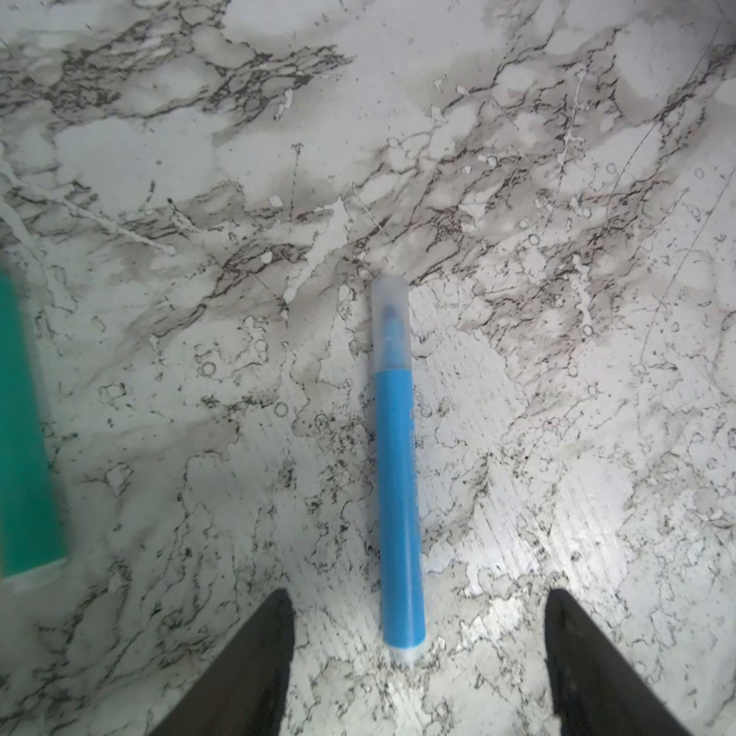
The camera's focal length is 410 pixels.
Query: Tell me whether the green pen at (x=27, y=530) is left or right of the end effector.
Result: left
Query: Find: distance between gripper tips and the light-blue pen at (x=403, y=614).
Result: about 5.8 cm
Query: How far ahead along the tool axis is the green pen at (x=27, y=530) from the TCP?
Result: about 3.2 cm
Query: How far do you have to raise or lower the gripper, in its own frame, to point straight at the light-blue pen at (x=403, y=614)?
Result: down 4.8 cm
